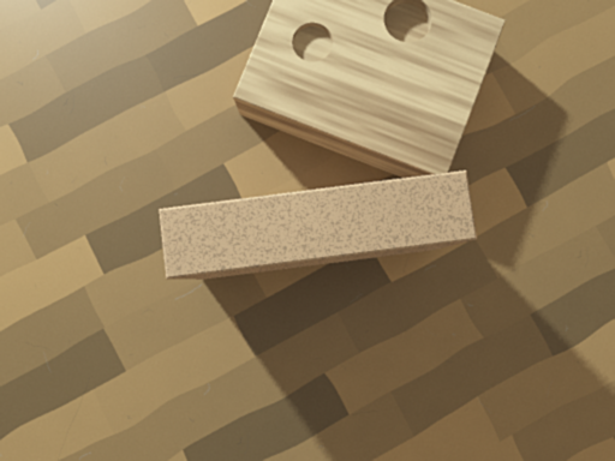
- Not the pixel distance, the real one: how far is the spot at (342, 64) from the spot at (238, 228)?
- 10 centimeters
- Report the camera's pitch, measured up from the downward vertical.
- 5°
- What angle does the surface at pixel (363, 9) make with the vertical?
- 90°
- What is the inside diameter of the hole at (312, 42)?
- 2 centimeters
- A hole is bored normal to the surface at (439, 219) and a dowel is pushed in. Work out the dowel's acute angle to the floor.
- 90°
